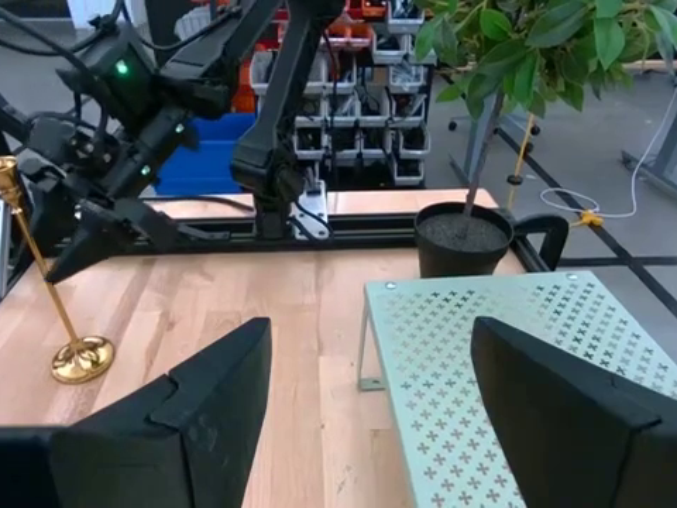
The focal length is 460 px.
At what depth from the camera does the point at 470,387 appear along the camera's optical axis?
322 millimetres

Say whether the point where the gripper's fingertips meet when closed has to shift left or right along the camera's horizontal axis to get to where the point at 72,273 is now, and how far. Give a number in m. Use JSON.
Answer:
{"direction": "left", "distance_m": 0.252}

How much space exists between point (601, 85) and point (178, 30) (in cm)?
258.9

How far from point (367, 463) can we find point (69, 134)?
1.284 ft

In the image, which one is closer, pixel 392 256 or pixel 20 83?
pixel 392 256

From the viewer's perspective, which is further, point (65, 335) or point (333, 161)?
point (333, 161)

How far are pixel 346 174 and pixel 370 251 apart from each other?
1815 millimetres

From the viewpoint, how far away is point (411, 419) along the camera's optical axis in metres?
0.299

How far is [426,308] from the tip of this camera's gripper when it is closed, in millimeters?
288

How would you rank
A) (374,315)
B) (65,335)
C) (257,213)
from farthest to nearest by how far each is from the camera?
(257,213), (65,335), (374,315)

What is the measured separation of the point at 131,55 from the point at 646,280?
2285mm

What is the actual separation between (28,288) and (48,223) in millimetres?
245

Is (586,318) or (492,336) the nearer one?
(492,336)

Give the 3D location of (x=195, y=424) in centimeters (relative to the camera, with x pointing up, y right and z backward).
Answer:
(-2.3, -2.0, -6.1)

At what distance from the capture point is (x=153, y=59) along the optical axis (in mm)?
457

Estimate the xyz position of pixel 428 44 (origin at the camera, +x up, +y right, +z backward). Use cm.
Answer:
(19.0, 8.1, -41.6)

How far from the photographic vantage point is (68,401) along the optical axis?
463mm

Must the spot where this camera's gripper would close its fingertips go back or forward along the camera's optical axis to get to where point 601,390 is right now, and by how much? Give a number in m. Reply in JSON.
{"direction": "back", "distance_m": 0.040}

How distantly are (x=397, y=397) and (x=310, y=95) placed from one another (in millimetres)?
2085

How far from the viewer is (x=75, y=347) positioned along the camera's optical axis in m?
0.497

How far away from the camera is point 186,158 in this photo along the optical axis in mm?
2243

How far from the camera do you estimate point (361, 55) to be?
7.079 feet

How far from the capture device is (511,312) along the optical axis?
38.5 centimetres

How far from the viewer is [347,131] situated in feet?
7.642

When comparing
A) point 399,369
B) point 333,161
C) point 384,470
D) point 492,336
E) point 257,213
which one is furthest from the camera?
point 333,161

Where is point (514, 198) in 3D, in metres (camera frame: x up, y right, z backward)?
(0.318, 1.002, -2.630)

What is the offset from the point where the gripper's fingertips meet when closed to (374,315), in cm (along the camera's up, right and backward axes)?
(-3.2, 2.2, -27.2)
